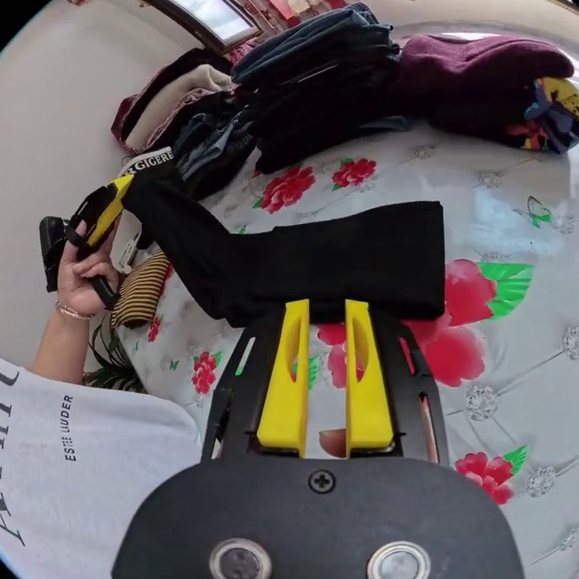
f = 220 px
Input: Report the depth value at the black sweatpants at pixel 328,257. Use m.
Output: 0.325 m.
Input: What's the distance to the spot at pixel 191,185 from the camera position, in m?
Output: Its depth is about 0.746 m.
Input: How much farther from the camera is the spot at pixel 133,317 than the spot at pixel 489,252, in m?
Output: Depth difference is 0.492 m.
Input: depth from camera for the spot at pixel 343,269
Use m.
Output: Maybe 0.301 m.
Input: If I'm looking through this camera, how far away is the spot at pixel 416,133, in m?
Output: It's about 0.336 m away.
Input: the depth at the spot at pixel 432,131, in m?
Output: That's 0.315 m.
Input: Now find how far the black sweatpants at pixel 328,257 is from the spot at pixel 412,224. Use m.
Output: Roughly 0.128 m in a straight line.
